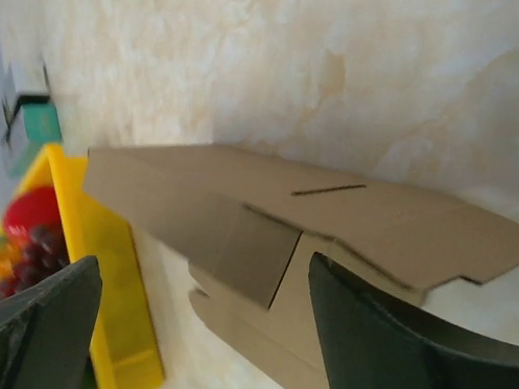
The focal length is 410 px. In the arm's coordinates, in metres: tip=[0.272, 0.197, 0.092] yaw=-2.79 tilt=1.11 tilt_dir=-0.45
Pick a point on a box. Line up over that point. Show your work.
Box: at (250, 215)
Spot straight below the gripper: (342, 235)
Gap right in the picture ≈ 0.031 m (measured in the arm's xy plane; from this camera angle, the point appears left of the landing spot)
Gap up in the picture ≈ 0.023 m
Picture right, in the arm's axes = (cos(yaw), sin(yaw)) = (cos(-2.79), sin(-2.79)) = (-0.939, -0.344)
Picture up, in the arm's axes = (-sin(yaw), cos(yaw)) = (0.344, -0.939)
Move = gap right * picture right + gap up * picture up = 0.031 * (-0.939, -0.344) + 0.023 * (0.344, -0.939) = (-0.021, -0.032) m
Target = tip + move = (0.272, 0.197) + (-0.021, -0.032) = (0.251, 0.165) m
Distance to move = sqrt((-0.021)^2 + (-0.032)^2) = 0.038 m
Lined up before the move (within 0.02 m)? 0.038 >= 0.02, so no
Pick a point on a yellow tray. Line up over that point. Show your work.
Yellow tray: at (124, 348)
Spot straight below the gripper: (342, 235)
Gap right in the picture ≈ -0.191 m
Gap up in the picture ≈ -0.134 m
Picture right, in the arm's axes = (cos(yaw), sin(yaw)) = (cos(-2.79), sin(-2.79)) = (-0.939, -0.344)
Picture up, in the arm's axes = (-sin(yaw), cos(yaw)) = (0.344, -0.939)
Move = gap right * picture right + gap up * picture up = -0.191 * (-0.939, -0.344) + (-0.134) * (0.344, -0.939) = (0.133, 0.192) m
Target = tip + move = (0.272, 0.197) + (0.133, 0.192) = (0.405, 0.389) m
Distance to move = sqrt(0.133^2 + 0.192^2) = 0.234 m
Lined up before the move (within 0.02 m)? 0.234 >= 0.02, so no
